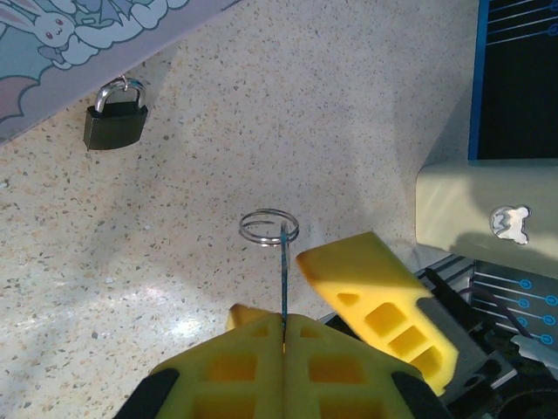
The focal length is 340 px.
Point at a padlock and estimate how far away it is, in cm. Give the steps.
Pixel: (113, 124)
Edge pixels: (86, 113), (146, 113)
Apparent span = 146 - 86 = 60 px
True span: about 3.1 cm
Distance from the camera = focal length * true span / apparent span = 340 * 3.1 / 60 = 17.6 cm
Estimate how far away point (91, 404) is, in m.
0.22
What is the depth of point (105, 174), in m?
0.21
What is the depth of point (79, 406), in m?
0.21
